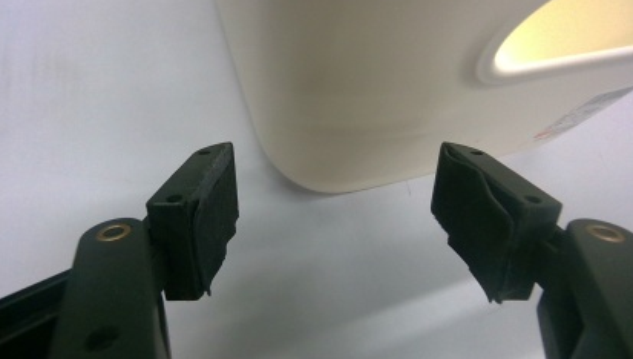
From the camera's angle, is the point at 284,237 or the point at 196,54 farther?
the point at 196,54

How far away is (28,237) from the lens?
0.425 ft

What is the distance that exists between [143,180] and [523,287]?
146 mm

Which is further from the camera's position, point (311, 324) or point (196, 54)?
point (196, 54)

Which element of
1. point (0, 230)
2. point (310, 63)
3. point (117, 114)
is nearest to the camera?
point (310, 63)

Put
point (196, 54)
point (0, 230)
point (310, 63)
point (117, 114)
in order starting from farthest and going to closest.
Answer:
point (196, 54) → point (117, 114) → point (0, 230) → point (310, 63)

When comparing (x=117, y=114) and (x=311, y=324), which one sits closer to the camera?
(x=311, y=324)

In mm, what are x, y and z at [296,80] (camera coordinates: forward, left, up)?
(84, 5, 25)

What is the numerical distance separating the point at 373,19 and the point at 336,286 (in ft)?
0.36

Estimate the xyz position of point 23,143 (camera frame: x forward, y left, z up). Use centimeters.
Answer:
(14.5, 13.0, 1.6)

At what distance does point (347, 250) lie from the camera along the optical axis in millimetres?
148

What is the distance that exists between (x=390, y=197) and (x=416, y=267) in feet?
0.12

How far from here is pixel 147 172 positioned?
5.88 inches

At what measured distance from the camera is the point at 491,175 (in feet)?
0.27

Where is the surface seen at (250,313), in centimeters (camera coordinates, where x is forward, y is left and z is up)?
(13.1, 2.6, -5.3)

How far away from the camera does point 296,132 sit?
10.6 cm

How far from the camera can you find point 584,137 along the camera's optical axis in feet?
0.66

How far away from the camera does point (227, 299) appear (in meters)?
0.13

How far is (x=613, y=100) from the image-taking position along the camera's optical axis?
0.438 ft

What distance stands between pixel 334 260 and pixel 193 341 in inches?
2.51

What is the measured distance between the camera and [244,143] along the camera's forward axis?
0.537 feet

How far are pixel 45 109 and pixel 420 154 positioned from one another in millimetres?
171

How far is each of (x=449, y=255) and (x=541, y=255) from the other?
0.285 feet
